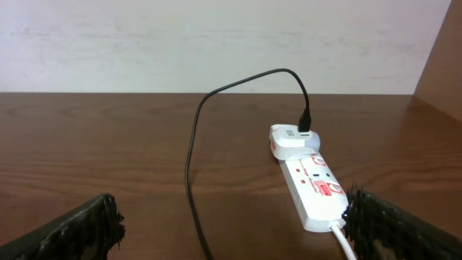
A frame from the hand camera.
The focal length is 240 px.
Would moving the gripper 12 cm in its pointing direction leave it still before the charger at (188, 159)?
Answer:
Yep.
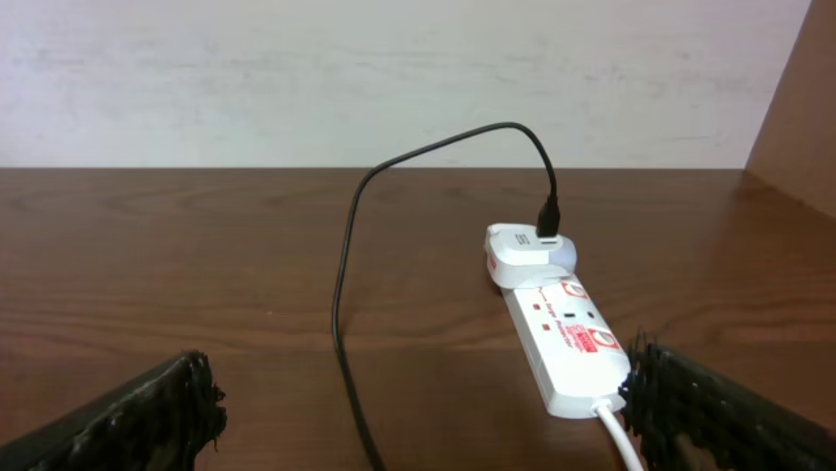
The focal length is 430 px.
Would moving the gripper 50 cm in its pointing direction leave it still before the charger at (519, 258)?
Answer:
Nope.
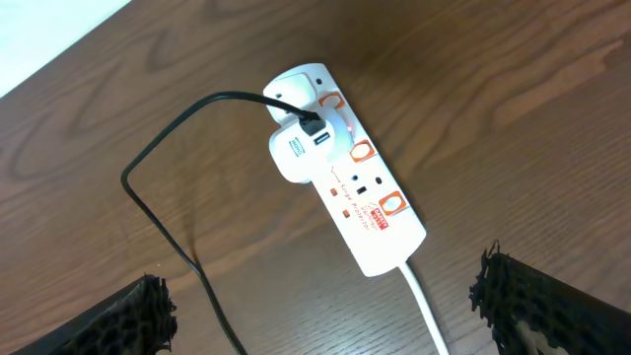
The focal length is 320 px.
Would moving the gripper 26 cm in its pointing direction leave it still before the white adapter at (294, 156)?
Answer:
Nope.
